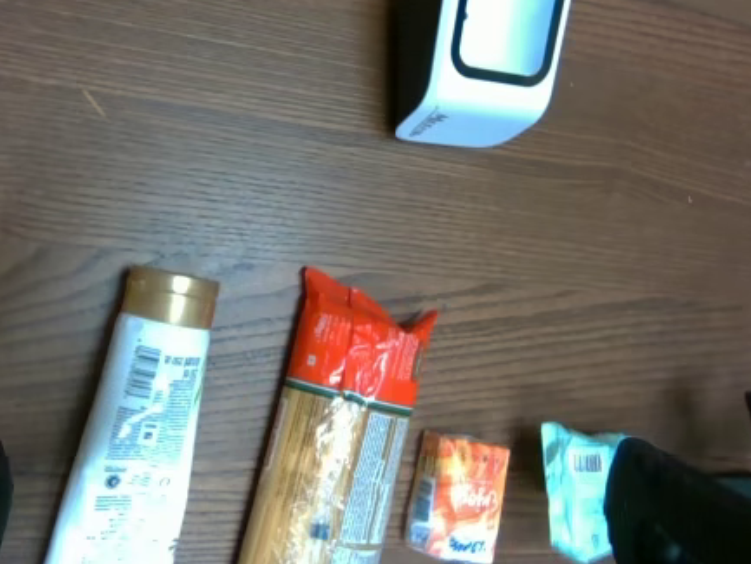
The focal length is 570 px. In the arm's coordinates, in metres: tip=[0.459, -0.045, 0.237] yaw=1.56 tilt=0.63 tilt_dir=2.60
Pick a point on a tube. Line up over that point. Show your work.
Tube: pixel (118, 521)
Going straight down, the gripper lands at: (158, 367)
Gap right in the image: about -0.017 m
Gap up in the image: about -0.079 m
Image right, in the arm's axes = (cos(yaw), sin(yaw)) = (cos(1.56), sin(1.56)) = (0.011, 1.000)
Image up, in the arm's axes = (-sin(yaw), cos(yaw)) = (-1.000, 0.011)
Move = gap right * image right + gap up * image up = -0.017 * (0.011, 1.000) + (-0.079) * (-1.000, 0.011) = (0.079, -0.018) m
Goal = tip + move = (0.459, -0.045) + (0.079, -0.018) = (0.538, -0.063) m
Distance to move = sqrt(0.079^2 + (-0.018)^2) = 0.081 m
Lined up already (within 0.02 m)? 0.081 >= 0.02, so no
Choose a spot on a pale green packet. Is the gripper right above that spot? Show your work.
Pale green packet: pixel (578, 453)
Going straight down, the gripper lands at: (158, 367)
Gap right in the image: about 0.274 m
Gap up in the image: about -0.064 m
Image right, in the arm's axes = (cos(yaw), sin(yaw)) = (cos(1.56), sin(1.56)) = (0.011, 1.000)
Image up, in the arm's axes = (-sin(yaw), cos(yaw)) = (-1.000, 0.011)
Move = gap right * image right + gap up * image up = 0.274 * (0.011, 1.000) + (-0.064) * (-1.000, 0.011) = (0.067, 0.273) m
Goal = tip + move = (0.459, -0.045) + (0.067, 0.273) = (0.526, 0.228) m
Distance to move = sqrt(0.067^2 + 0.273^2) = 0.281 m
Lined up (within 0.02 m)? 0.281 >= 0.02, so no
